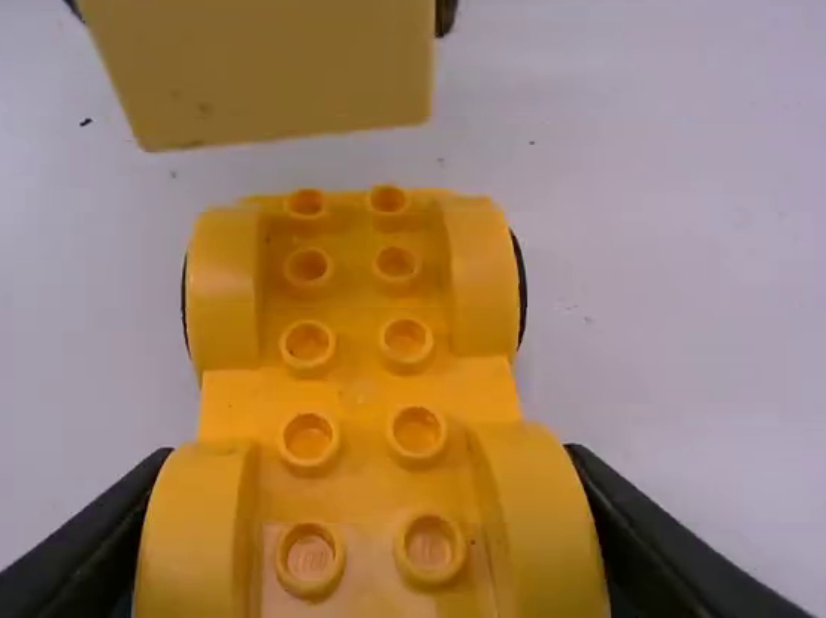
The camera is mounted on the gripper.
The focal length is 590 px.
Q1. distance gripper fingertips→the yellow block at pixel <244, 20>?
a: 15.6 cm b: 3.3 cm c: 7.2 cm d: 1.5 cm
A1. c

